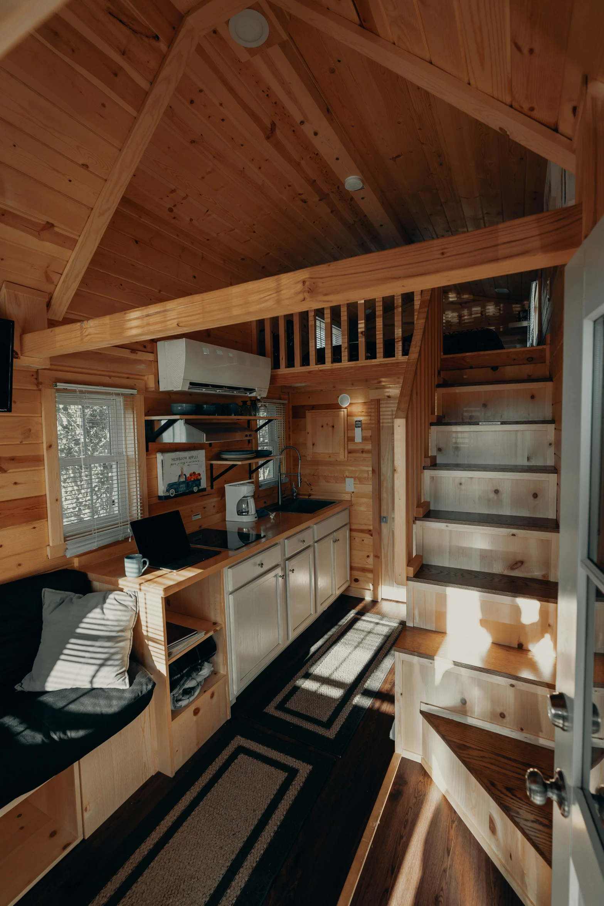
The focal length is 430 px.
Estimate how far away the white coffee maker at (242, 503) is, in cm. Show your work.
Edge pixels: (243, 480), (243, 521)
Actual size ≈ 31.2 cm
Size in the image = 521 − 480 = 41 px
Distance = focal length × actual size ÷ size in the image = 430 × 31.2 ÷ 41 = 327.2 cm
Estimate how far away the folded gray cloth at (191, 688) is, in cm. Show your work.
Edge pixels: (210, 661), (171, 709)
Actual size ≈ 33.7 cm
Size in the image = √((210 − 171)² + (709 − 661)²) = 62 px
Distance = focal length × actual size ÷ size in the image = 430 × 33.7 ÷ 62 = 233.7 cm
